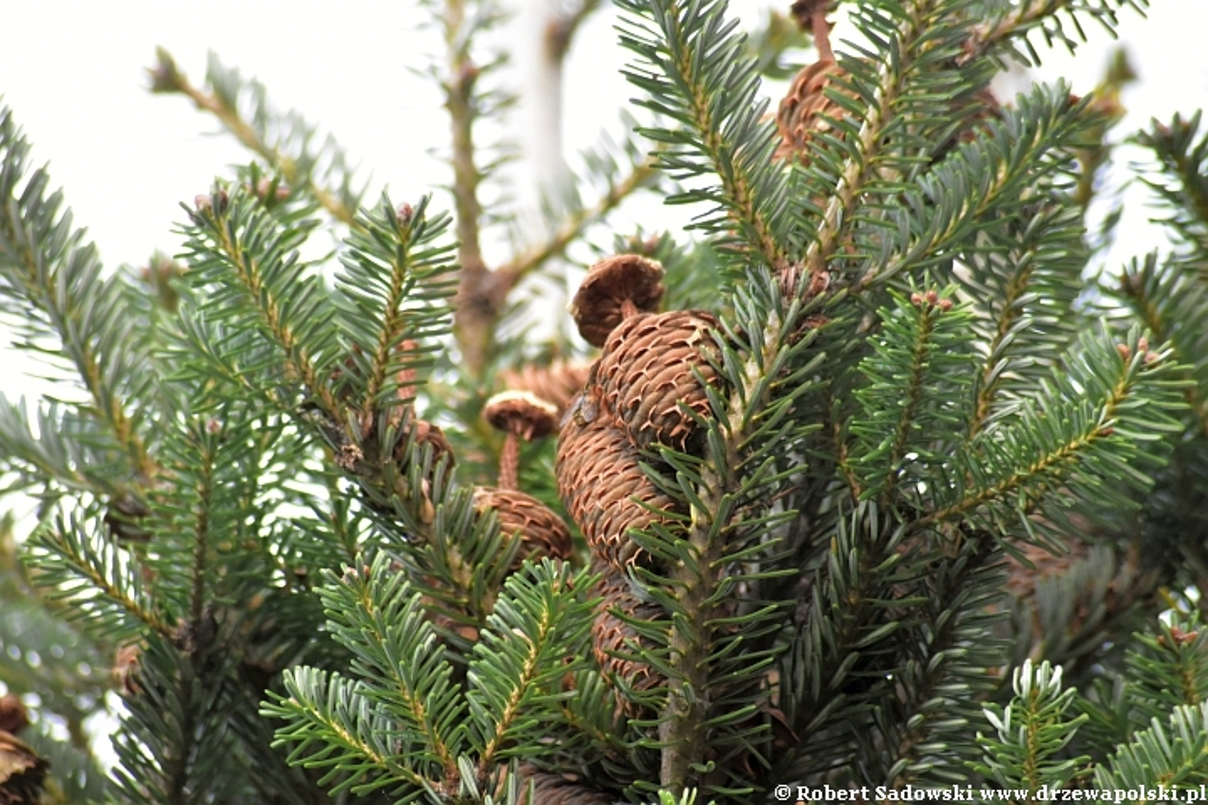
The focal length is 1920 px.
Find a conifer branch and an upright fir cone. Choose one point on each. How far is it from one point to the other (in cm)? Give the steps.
Conifer branch: pixel (1067, 436), depth: about 59.4 cm
Upright fir cone: pixel (606, 483), depth: about 62.5 cm
Difference across the image: about 14.4 cm
Depth difference = 62.5 - 59.4 = 3.1 cm
Distance = sqrt(difference across the image^2 + depth difference^2) = sqrt(14.4^2 + 3.1^2) = 14.7 cm
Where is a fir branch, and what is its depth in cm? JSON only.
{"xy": [727, 544], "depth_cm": 60.6}
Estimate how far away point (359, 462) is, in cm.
64.9
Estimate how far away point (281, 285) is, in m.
0.666
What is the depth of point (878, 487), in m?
0.616
